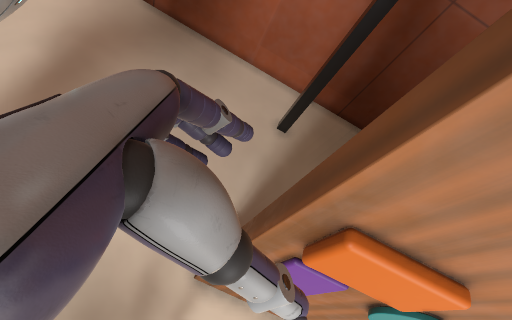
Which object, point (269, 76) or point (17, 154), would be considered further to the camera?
point (269, 76)

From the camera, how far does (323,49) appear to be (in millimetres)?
1030

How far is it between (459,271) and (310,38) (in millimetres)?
934

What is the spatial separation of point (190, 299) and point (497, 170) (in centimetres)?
67.7

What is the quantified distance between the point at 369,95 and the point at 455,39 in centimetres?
32.2

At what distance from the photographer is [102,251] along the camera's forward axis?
65 millimetres

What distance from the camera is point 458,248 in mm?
236

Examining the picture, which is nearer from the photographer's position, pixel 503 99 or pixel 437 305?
pixel 503 99

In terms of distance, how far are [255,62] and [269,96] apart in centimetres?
16.9

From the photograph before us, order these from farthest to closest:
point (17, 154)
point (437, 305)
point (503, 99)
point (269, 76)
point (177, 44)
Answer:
point (269, 76) → point (177, 44) → point (437, 305) → point (503, 99) → point (17, 154)

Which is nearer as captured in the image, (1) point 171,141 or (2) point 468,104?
(2) point 468,104

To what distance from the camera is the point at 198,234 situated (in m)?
0.087

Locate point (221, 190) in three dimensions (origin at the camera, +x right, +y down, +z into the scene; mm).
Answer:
(-12, 11, 95)

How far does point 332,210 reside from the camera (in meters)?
0.252

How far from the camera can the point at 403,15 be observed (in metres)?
0.866

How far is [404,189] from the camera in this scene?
0.658 ft

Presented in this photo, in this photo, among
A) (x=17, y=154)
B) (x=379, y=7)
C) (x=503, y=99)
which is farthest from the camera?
(x=379, y=7)

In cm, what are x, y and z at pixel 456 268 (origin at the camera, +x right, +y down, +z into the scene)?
(19.1, 10.4, 26.1)

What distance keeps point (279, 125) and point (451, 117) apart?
89.7 centimetres

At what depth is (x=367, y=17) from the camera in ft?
2.187

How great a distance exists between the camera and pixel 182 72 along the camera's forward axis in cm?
100.5

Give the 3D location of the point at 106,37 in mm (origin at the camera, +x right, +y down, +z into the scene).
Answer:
(-518, -424, 948)

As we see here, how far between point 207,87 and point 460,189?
3.078 feet
